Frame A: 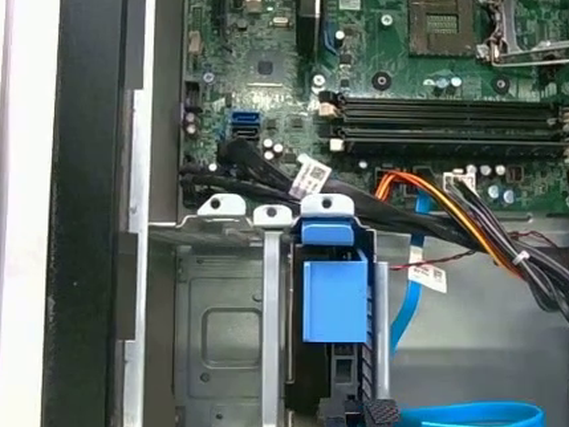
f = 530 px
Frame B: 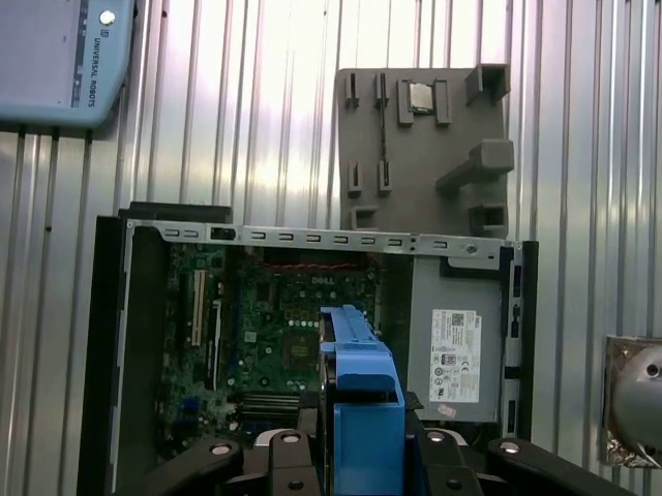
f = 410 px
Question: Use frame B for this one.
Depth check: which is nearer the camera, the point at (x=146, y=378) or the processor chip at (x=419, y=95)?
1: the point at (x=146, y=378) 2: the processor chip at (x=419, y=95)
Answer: 1: the point at (x=146, y=378)

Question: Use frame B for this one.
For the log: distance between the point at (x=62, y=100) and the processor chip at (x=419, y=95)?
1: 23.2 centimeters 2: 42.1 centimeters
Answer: 2: 42.1 centimeters

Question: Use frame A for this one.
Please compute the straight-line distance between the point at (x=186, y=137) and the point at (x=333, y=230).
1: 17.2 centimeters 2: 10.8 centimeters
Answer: 1: 17.2 centimeters

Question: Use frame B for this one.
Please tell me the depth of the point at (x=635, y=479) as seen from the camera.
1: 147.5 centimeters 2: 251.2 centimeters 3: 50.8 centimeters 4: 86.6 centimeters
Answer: 3: 50.8 centimeters

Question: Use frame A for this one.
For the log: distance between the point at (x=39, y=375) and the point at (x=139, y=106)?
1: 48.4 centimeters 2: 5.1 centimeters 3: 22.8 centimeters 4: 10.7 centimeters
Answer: 3: 22.8 centimeters

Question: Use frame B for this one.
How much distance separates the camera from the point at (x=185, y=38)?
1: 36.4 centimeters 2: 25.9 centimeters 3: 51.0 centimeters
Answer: 3: 51.0 centimeters

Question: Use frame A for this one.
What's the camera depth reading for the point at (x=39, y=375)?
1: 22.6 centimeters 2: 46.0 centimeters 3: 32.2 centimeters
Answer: 3: 32.2 centimeters

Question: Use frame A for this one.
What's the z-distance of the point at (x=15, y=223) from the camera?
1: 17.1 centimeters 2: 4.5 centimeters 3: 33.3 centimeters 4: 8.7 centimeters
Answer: 3: 33.3 centimeters

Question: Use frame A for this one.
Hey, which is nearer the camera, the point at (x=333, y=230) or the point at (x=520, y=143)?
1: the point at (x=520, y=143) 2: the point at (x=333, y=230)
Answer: 2: the point at (x=333, y=230)

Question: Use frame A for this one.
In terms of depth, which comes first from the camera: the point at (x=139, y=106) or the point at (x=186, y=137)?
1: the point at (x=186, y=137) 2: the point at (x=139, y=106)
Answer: 2: the point at (x=139, y=106)

